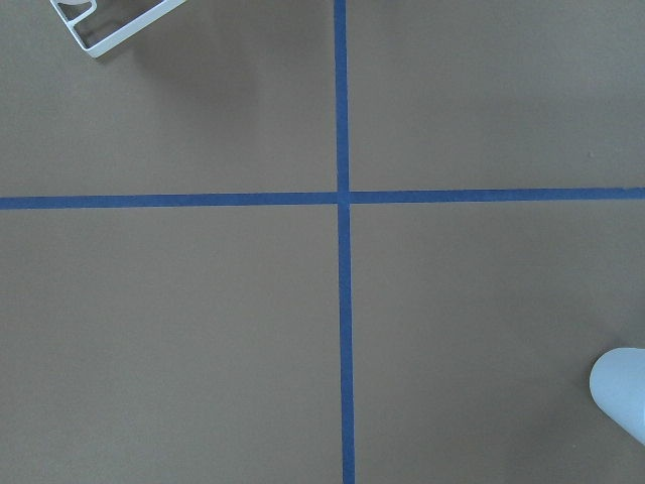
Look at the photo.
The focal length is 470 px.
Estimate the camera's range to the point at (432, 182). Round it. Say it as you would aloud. Thirty-eight centimetres.
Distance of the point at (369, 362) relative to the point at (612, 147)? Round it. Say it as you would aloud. Twenty-seven centimetres.
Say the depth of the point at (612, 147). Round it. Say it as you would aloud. Thirty-nine centimetres.
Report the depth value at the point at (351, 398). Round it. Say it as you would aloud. Thirty-eight centimetres.
